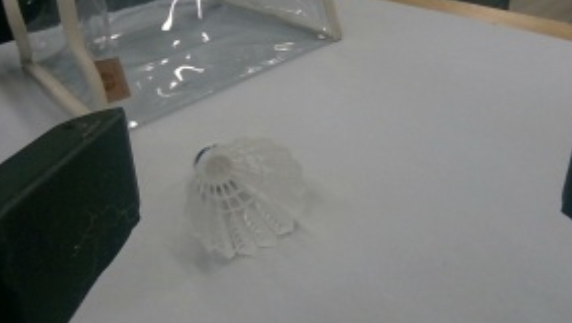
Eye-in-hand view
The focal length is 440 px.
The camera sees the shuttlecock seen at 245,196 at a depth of 27 cm.
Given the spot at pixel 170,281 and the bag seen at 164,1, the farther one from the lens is the bag seen at 164,1.
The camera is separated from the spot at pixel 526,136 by 29 cm.
